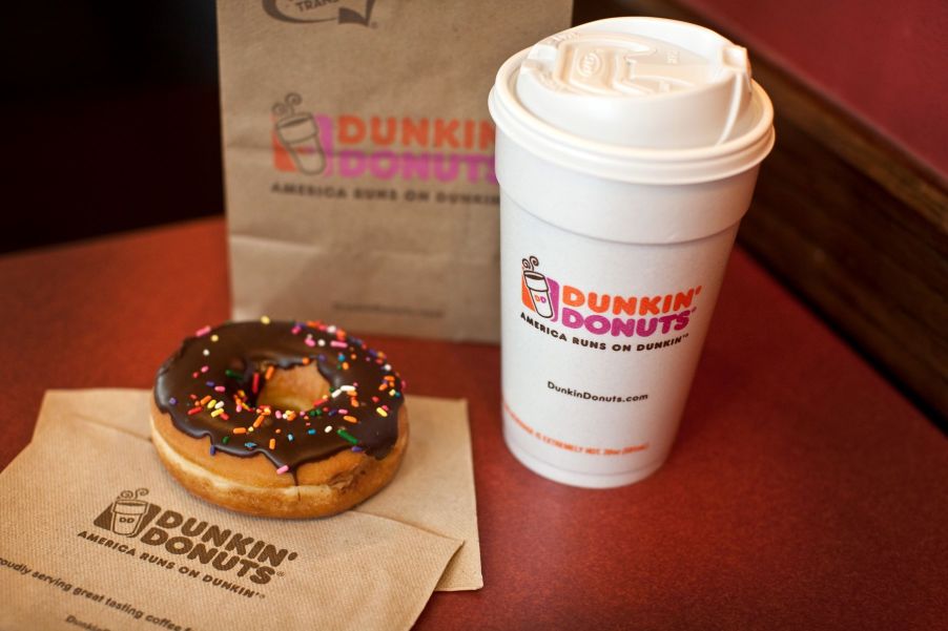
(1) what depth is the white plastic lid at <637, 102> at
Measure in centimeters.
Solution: It's 44.3 centimeters away.
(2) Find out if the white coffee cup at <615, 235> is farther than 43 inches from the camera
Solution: No
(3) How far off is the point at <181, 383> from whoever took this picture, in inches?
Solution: Maybe 20.0 inches.
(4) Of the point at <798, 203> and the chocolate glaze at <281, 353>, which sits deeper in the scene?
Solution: the point at <798, 203>
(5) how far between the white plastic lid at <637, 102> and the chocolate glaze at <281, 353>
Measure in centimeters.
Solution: Just about 17.5 centimeters.
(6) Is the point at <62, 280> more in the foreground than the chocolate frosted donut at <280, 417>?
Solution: No
